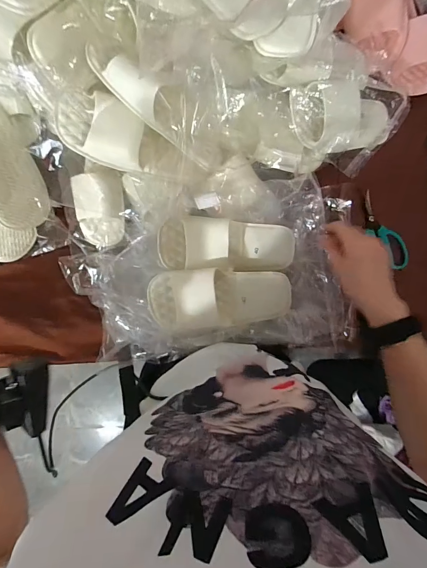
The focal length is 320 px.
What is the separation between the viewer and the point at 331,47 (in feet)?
1.557

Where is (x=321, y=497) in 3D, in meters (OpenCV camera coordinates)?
(0.075, 0.148, 0.218)

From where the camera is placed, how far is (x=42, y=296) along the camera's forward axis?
0.578 metres

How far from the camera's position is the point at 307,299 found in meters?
0.567

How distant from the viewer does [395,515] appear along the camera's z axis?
20.4 centimetres

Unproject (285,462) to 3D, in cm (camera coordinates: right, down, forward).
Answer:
(5.6, 13.8, 24.2)

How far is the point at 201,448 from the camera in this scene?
25.2 cm

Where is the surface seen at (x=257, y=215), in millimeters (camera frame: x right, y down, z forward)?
(75, -116, 538)

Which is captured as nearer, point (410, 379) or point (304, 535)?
point (304, 535)

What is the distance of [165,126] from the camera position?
0.460 meters

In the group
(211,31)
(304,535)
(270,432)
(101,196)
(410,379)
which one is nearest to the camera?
(304,535)

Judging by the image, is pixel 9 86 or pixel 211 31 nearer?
pixel 211 31

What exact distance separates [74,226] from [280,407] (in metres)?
0.478

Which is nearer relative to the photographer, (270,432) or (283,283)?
(270,432)

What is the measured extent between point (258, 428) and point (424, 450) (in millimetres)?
233

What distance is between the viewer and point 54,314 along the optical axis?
586 millimetres

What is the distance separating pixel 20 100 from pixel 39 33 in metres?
0.152

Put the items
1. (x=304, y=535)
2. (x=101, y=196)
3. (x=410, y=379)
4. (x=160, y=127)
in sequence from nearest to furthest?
(x=304, y=535)
(x=410, y=379)
(x=160, y=127)
(x=101, y=196)

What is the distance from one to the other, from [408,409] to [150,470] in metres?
0.311

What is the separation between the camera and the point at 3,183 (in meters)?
0.527

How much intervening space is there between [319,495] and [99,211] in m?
0.486

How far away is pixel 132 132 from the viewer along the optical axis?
1.528ft

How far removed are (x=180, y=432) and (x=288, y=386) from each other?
0.428ft
